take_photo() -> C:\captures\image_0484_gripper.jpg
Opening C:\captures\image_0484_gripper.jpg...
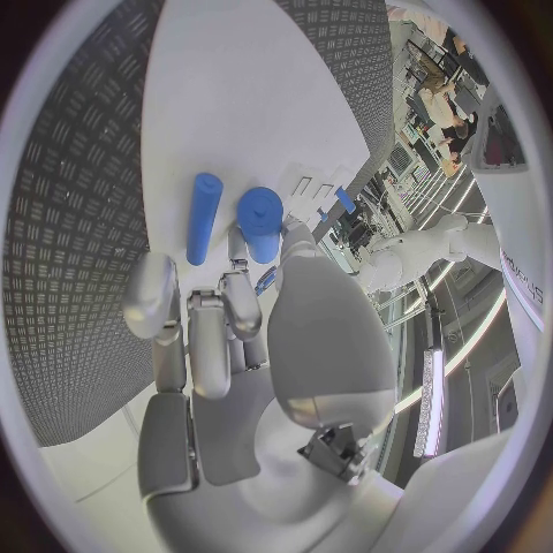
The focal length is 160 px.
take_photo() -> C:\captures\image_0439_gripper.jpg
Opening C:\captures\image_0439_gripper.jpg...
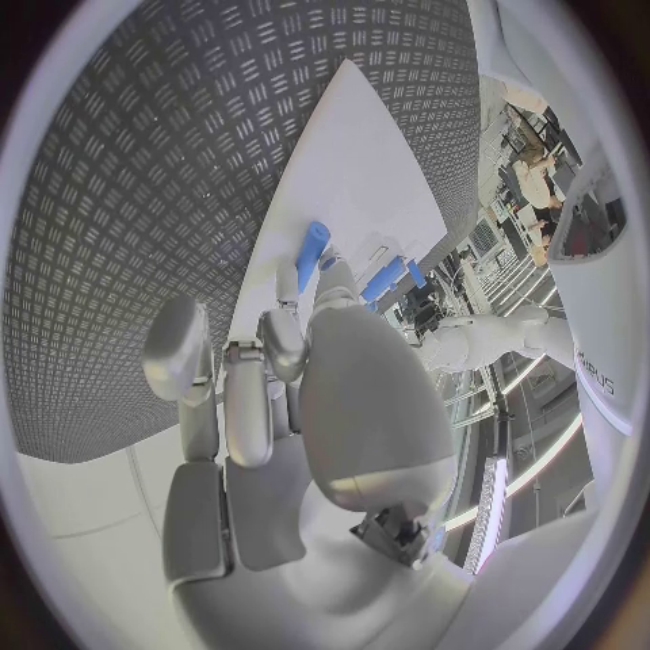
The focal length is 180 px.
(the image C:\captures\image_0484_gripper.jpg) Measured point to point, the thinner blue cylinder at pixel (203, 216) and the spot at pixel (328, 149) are 13.9cm apart.
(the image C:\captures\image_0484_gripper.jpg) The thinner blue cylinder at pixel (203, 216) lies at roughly 6.9cm from the camera.
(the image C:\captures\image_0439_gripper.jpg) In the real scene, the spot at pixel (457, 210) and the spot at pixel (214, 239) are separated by 35.7cm, point to point.
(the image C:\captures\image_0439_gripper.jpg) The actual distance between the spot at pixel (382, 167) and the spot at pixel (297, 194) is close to 6.2cm.
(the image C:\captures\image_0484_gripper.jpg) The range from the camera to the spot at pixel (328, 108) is 8.9cm.
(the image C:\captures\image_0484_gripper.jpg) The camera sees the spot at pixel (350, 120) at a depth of 11.7cm.
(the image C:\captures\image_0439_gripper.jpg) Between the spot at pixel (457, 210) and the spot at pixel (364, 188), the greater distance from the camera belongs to the spot at pixel (457, 210).
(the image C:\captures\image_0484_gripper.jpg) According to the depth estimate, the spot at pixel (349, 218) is 160.6cm from the camera.
